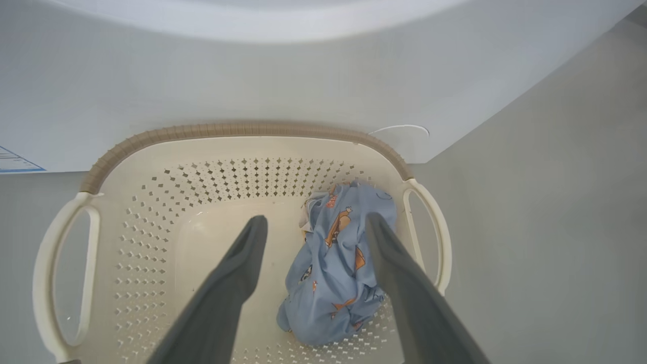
Distance from camera to the spot at (x=431, y=137): does it exceed 20 centimeters?
Answer: Yes
How far does the spot at (x=283, y=155) lie from the point of view of this shot in cm?
Answer: 27.4
how far away is the spot at (x=147, y=202) from the camera in this shot
Use cm.
Answer: 23.7
Determine the distance from the spot at (x=540, y=261) to the spot at (x=449, y=41). Use cm.
Answer: 46.5
